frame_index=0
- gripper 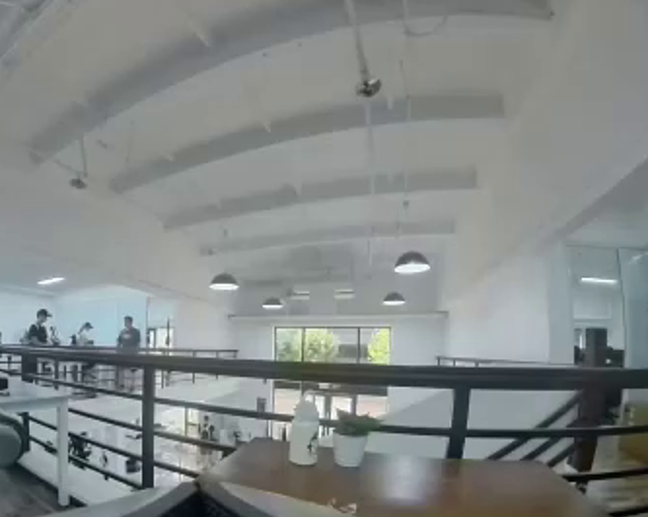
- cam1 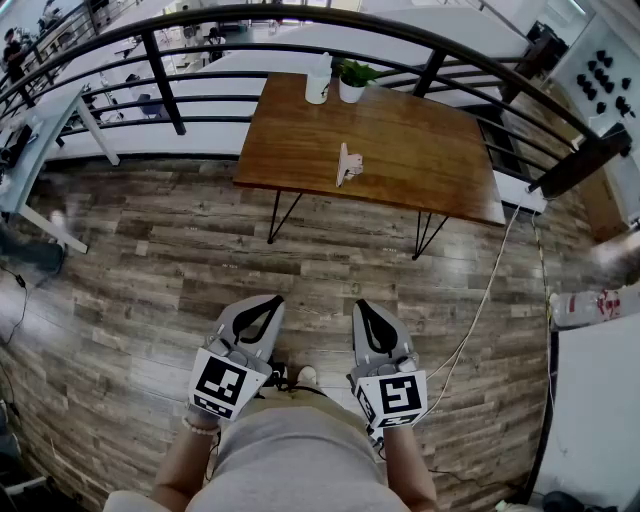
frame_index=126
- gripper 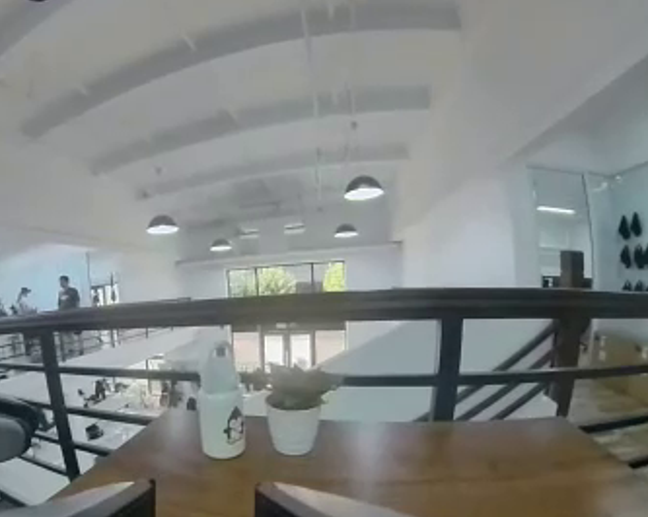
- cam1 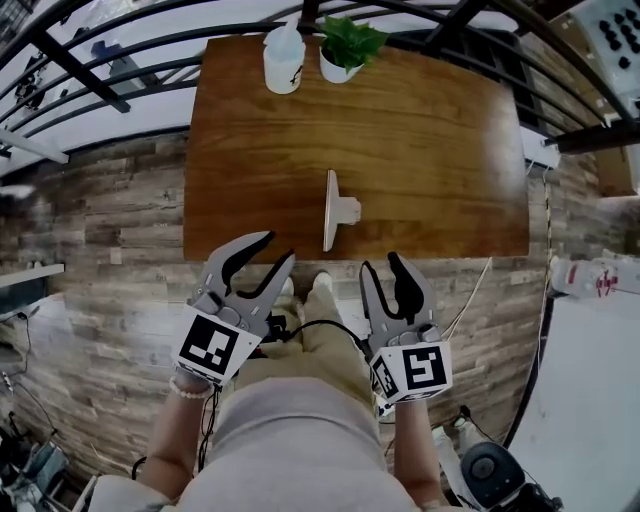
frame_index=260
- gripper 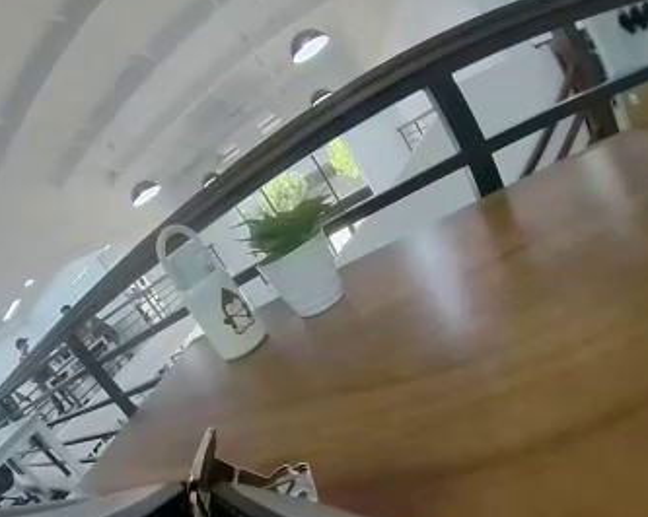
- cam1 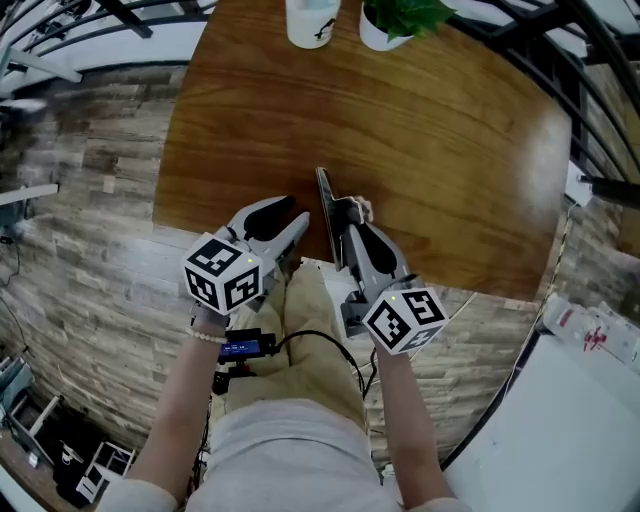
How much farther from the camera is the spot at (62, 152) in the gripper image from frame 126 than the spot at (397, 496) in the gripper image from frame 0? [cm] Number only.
279

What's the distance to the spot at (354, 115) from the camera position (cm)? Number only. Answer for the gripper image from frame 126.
437

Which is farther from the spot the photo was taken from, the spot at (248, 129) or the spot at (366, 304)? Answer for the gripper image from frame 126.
spot at (248, 129)

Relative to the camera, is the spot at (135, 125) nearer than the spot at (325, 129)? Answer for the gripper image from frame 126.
yes

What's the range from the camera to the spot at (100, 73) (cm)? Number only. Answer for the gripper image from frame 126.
256

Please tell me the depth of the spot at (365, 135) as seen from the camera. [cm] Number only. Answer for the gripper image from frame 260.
606

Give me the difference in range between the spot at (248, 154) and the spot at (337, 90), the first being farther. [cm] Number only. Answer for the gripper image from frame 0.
76

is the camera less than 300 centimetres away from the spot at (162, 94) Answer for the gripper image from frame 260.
no

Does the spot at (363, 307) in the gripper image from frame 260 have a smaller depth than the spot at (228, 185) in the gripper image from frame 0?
yes

